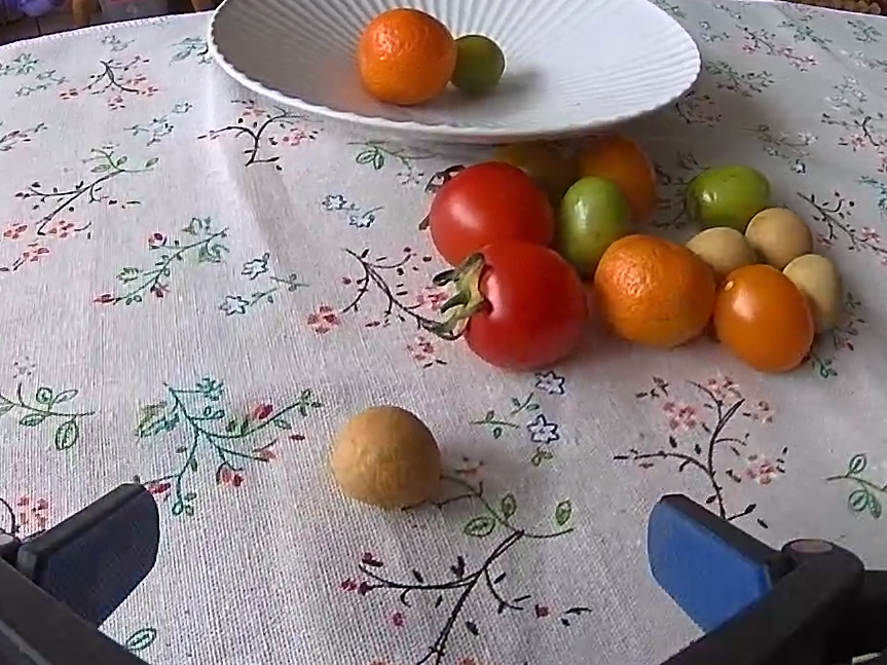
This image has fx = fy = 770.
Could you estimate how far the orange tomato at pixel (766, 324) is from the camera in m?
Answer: 0.203 m
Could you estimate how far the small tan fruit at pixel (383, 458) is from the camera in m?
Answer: 0.170 m
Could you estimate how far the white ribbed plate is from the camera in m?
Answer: 0.323 m
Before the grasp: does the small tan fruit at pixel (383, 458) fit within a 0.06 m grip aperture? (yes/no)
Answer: yes
